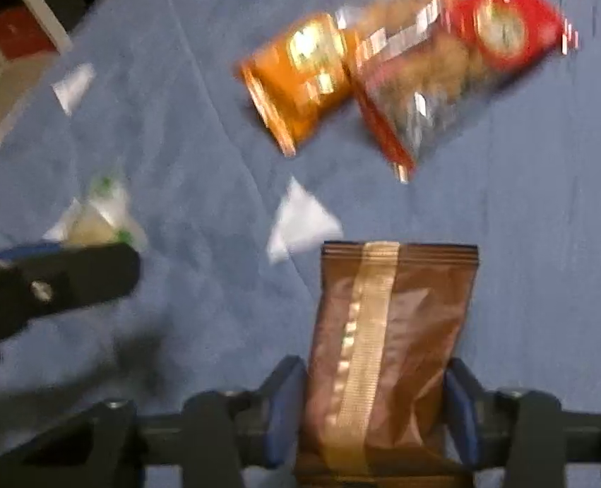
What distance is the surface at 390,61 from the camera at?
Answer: 23.6 centimetres
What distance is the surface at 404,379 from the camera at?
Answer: 12.2 centimetres
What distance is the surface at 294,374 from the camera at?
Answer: 12.1 centimetres
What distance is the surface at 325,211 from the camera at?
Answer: 24.1 centimetres
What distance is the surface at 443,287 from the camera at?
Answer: 13.0 centimetres
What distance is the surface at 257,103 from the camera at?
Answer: 27.0 centimetres
